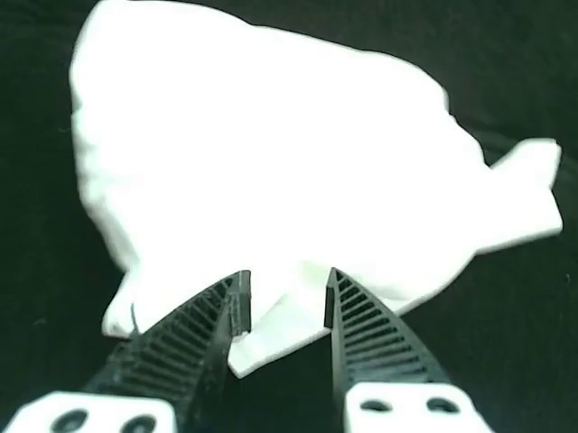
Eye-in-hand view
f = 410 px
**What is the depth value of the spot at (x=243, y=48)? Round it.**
16 cm

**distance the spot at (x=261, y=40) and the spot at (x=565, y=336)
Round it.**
17 cm

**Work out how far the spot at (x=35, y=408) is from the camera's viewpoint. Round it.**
7 cm

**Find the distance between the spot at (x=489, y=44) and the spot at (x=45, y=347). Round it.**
25 cm

